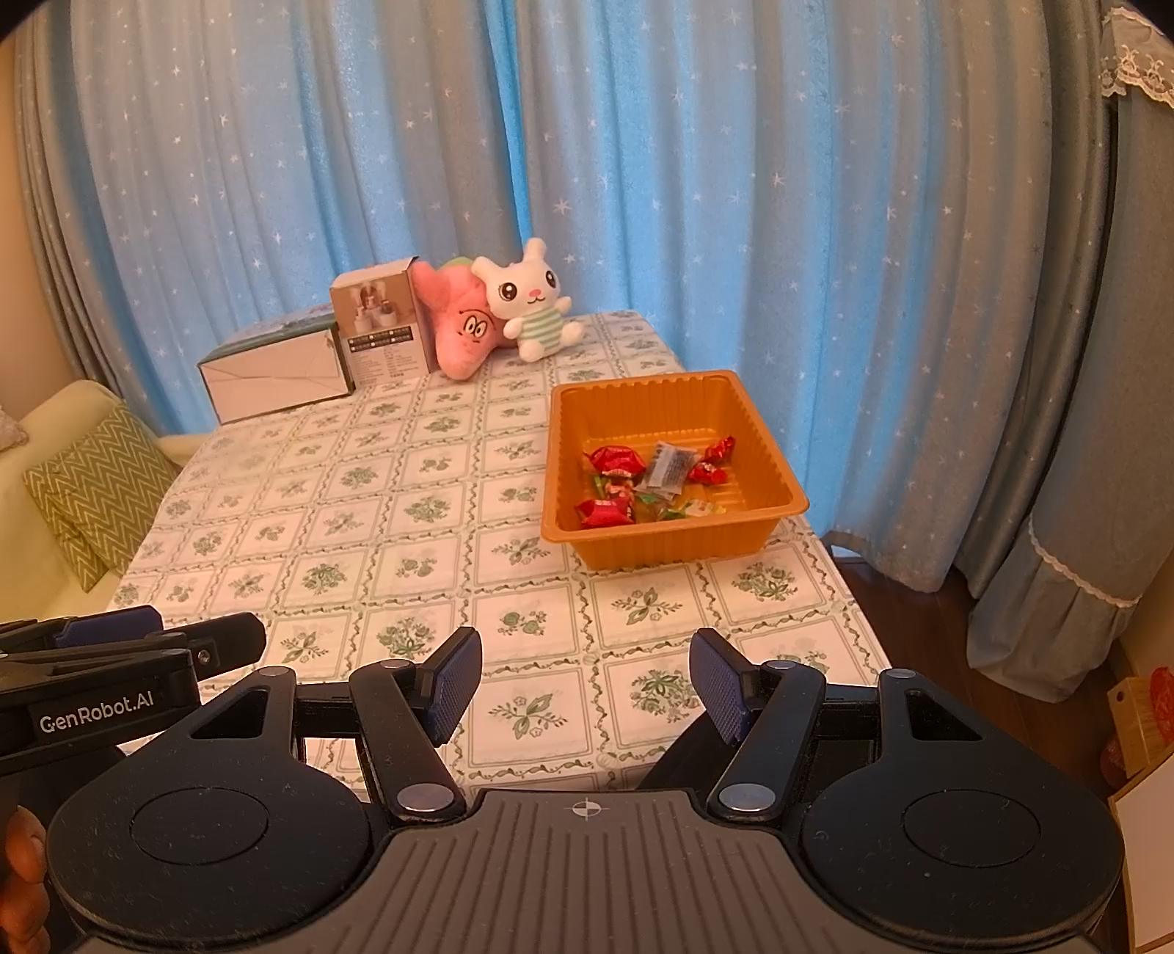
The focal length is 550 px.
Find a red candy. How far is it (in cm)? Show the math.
Pixel: (613, 461)
Opposite edges: (588, 456), (645, 466)
Apparent size = √((645 − 588)² + (466 − 456)²) = 58 px
Physical size ≈ 5.9 cm
Depth = focal length × physical size ÷ apparent size = 550 × 5.9 ÷ 58 = 55.9 cm
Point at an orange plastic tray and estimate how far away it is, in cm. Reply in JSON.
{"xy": [698, 409], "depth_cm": 63.6}
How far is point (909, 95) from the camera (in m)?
0.671
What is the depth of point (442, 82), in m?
0.749
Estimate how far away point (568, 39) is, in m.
0.694
